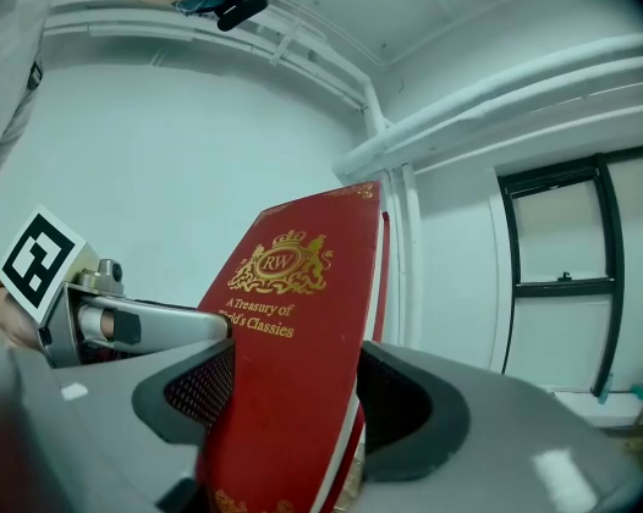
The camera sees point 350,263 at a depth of 10.9 cm.
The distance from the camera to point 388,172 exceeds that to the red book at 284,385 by 140.9 cm.
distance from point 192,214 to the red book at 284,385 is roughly 107.6 cm
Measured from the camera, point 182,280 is 80.8 cm away.
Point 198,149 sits 86.7 cm from the camera.
